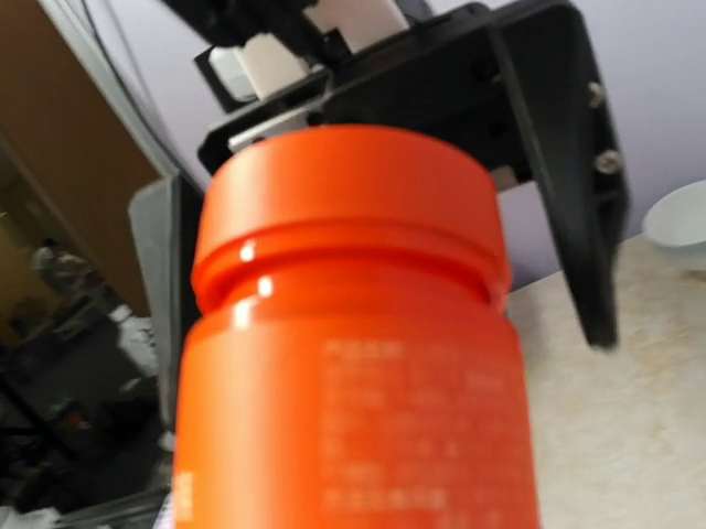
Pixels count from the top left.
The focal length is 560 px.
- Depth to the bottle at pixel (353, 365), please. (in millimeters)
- 59 mm
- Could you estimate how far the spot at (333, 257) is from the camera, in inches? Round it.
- 3 in
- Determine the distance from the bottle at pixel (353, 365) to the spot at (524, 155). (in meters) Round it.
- 0.13 m
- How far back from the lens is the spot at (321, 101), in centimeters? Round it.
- 16 cm
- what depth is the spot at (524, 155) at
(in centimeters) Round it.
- 17 cm
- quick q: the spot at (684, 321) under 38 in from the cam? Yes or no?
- yes
